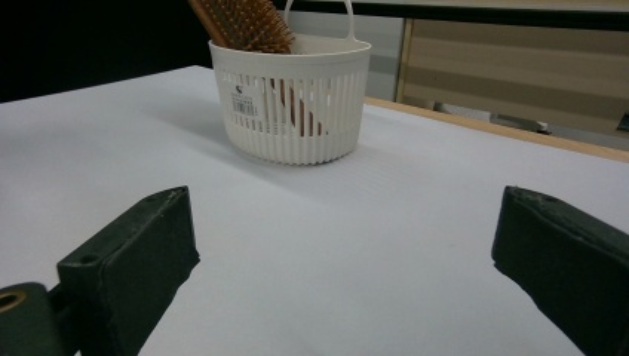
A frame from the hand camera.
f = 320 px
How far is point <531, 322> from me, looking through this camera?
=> Roughly 165mm.
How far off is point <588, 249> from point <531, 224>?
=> Roughly 14mm.
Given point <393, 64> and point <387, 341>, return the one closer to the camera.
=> Point <387, 341>.
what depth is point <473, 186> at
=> Roughly 278mm.
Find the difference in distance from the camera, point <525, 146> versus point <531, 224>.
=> Roughly 272mm.
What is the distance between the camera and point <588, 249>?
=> Roughly 65mm.
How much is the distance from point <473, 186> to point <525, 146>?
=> Roughly 125mm.
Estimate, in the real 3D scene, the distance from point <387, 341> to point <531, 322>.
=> Roughly 77mm.
